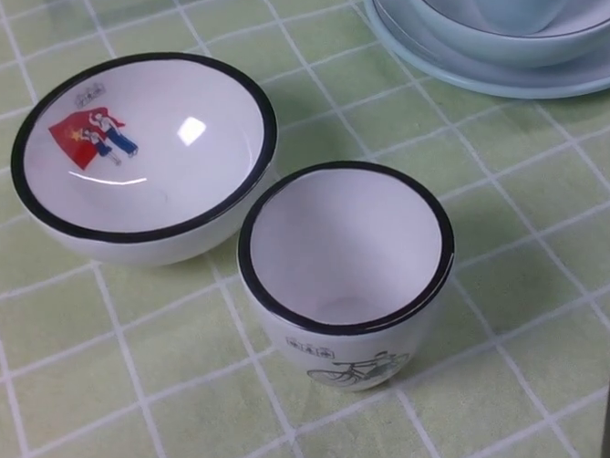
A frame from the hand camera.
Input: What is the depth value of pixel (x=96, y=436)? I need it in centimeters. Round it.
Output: Roughly 33 centimeters.
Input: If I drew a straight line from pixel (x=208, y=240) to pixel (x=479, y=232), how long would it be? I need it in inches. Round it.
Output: Roughly 5 inches.
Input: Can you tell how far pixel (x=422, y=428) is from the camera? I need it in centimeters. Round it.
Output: Roughly 32 centimeters.
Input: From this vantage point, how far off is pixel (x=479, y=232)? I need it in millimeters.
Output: Roughly 378 millimeters.
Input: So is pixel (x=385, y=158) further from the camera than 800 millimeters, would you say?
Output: No.
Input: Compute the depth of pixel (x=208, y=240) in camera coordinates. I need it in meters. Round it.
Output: Roughly 0.34 meters.
